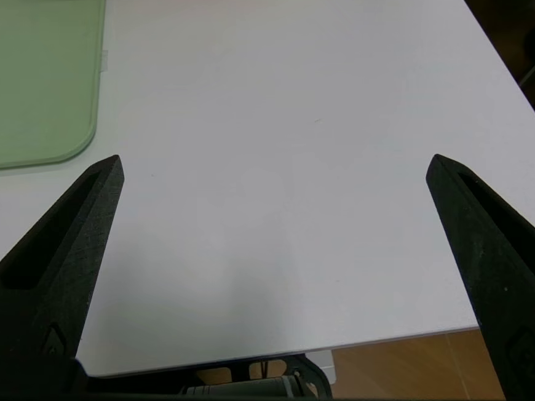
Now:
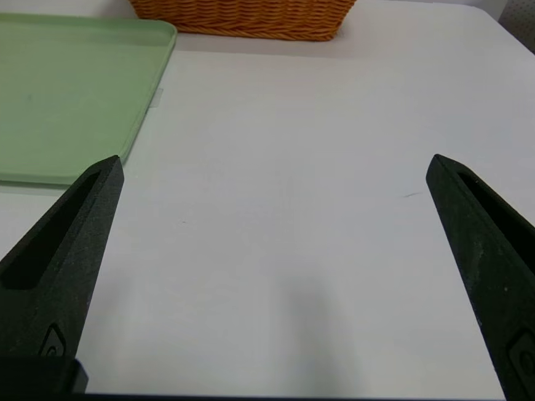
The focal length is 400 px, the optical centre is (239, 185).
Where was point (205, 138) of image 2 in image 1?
[153, 97]
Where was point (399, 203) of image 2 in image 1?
[307, 130]
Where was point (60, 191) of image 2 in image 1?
[52, 166]
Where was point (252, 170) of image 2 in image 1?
[195, 121]
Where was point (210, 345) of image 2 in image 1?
[186, 257]
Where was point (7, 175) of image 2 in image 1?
[7, 161]
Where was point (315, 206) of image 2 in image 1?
[245, 144]
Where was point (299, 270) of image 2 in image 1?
[237, 196]
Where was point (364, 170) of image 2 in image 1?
[281, 105]
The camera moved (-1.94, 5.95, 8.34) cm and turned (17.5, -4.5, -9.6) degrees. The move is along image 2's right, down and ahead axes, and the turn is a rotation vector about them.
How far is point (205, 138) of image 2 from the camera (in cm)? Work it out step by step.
Match in image 1: (153, 97)
Lens distortion: small
Corrected for the turn = (153, 97) rotated by (-17.5, 4.5, 9.6) degrees = (192, 210)
Shift in y = 210 − 138 = 72 px
Pixels from centre = 210 − 185 = 25 px
Depth = (focal length × move down − pixels from centre × move ahead) / shift = (400 × 5.95 − 25 × 8.34) / 72 = (2380 − 208.5) / 72 = 2171.5 / 72 = 30.2 cm
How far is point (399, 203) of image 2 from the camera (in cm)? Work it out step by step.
Match in image 1: (307, 130)
Lens distortion: small
Corrected for the turn = (307, 130) rotated by (-17.5, 4.5, 9.6) degrees = (339, 268)
Shift in y = 268 − 203 = 65 px
Pixels from centre = 268 − 185 = 83 px
Depth = (focal length × move down − pixels from centre × move ahead) / shift = (400 × 5.95 − 83 × 8.34) / 65 = (2380 − 692.22) / 65 = 1687.78 / 65 = 26.0 cm
